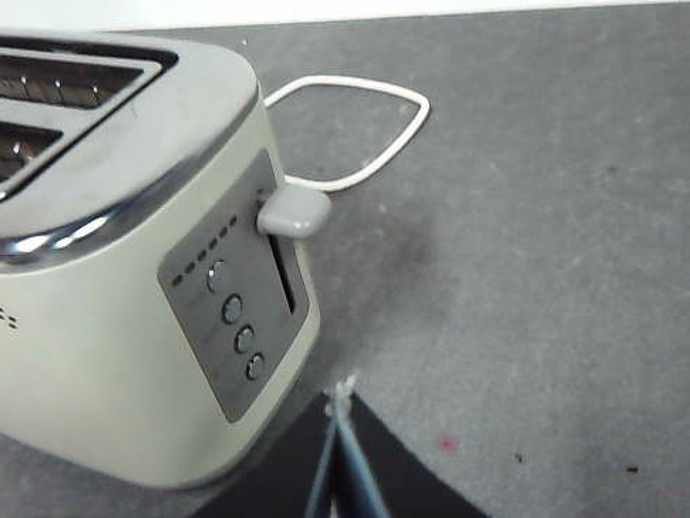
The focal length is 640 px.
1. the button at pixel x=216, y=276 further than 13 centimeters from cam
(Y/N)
Y
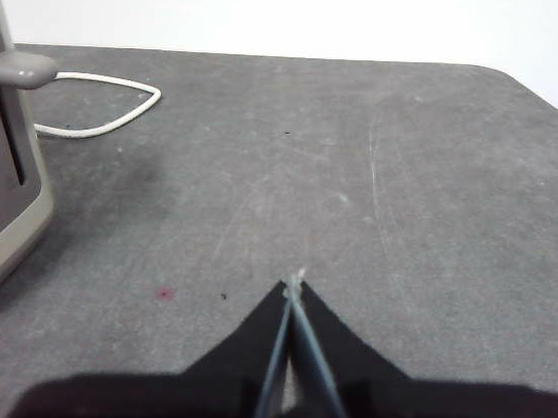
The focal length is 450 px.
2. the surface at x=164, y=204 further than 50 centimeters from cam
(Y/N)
N
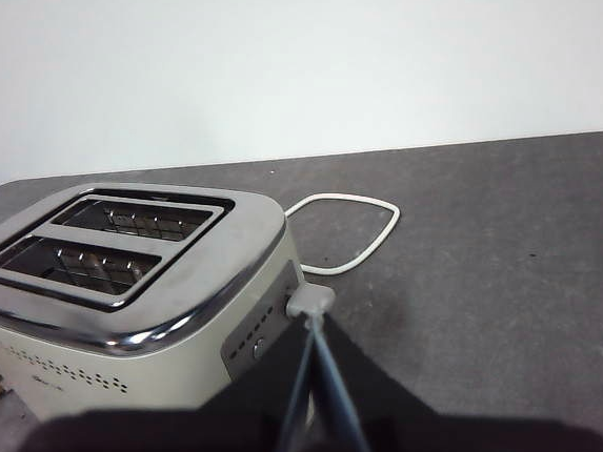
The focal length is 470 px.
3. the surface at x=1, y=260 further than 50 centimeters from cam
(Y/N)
N
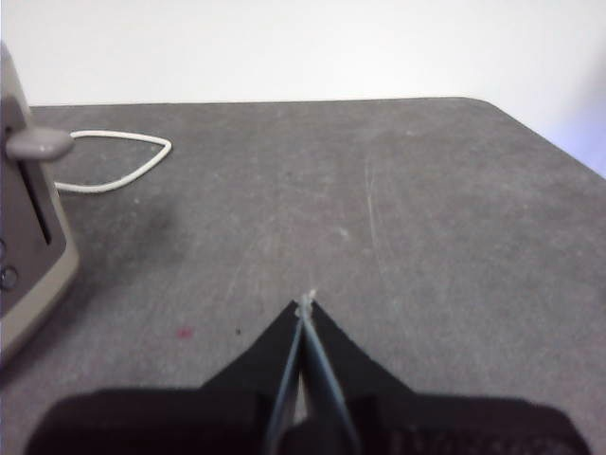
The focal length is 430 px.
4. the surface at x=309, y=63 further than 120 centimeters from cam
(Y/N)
N
